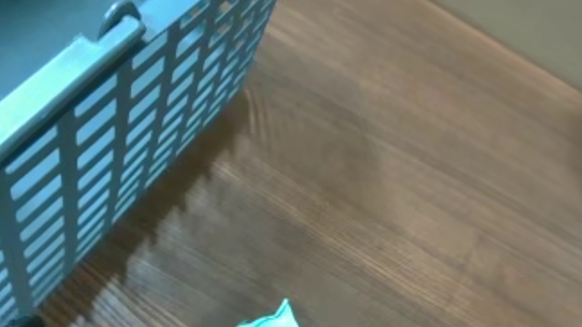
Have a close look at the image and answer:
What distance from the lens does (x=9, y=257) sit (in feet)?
0.963

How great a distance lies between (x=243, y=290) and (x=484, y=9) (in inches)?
18.32

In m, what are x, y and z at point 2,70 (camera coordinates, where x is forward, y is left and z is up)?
(0.514, 0.239, 0.078)

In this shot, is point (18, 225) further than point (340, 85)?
No

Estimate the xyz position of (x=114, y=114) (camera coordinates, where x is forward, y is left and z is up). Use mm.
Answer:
(287, 83, 24)

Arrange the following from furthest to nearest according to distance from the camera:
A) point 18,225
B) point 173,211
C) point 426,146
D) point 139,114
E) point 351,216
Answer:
point 426,146, point 351,216, point 173,211, point 139,114, point 18,225

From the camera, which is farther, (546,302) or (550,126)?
(550,126)

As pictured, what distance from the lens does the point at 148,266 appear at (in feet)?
1.533

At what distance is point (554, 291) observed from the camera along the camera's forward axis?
533 millimetres

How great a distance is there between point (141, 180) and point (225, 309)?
0.121 m

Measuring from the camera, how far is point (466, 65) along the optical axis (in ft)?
2.233

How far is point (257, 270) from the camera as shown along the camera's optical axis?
1.587 feet

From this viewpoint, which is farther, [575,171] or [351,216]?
[575,171]

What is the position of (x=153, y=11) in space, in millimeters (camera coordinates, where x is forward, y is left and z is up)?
(240, 55, 61)

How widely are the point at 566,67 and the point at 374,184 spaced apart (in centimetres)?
33.2

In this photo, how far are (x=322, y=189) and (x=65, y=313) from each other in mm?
229

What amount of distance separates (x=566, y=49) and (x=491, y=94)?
0.120 m

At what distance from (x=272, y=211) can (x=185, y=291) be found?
10.1 centimetres

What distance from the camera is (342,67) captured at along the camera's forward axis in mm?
632

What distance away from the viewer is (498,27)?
71.0 cm

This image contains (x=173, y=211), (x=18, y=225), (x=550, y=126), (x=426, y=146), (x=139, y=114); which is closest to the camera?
(x=18, y=225)

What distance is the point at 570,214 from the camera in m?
0.589

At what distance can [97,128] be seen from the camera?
0.281m
